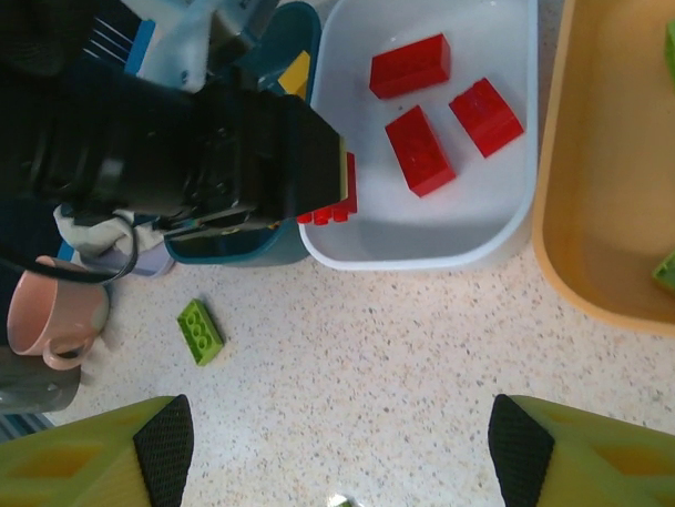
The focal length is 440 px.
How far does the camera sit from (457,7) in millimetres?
350

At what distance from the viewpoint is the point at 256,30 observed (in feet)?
0.689

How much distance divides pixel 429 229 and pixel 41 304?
50.6 centimetres

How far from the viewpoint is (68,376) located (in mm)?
531

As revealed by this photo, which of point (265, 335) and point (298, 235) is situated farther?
point (265, 335)

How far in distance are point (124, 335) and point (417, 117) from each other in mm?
419

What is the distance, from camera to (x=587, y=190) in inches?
10.73

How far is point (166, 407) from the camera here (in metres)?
0.082

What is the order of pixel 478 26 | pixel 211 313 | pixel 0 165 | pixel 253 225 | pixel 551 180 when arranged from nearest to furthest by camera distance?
pixel 0 165 < pixel 253 225 < pixel 551 180 < pixel 478 26 < pixel 211 313

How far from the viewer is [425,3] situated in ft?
1.165

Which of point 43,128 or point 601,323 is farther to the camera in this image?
point 601,323

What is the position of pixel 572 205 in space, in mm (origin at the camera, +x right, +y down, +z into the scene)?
(146, -30, 269)

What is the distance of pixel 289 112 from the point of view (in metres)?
0.202

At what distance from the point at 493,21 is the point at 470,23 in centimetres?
1.9

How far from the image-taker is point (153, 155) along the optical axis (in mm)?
164

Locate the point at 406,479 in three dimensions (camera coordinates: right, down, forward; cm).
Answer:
(4.7, 15.4, 29.2)

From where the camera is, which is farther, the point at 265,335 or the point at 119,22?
the point at 119,22

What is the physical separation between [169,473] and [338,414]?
267mm

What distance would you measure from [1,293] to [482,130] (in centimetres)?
71.2

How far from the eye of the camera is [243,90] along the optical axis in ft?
0.583

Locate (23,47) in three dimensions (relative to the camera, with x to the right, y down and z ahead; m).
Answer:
(-0.092, -0.061, 0.126)

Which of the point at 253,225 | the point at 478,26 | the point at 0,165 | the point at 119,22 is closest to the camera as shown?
the point at 0,165

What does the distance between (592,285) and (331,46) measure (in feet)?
0.873
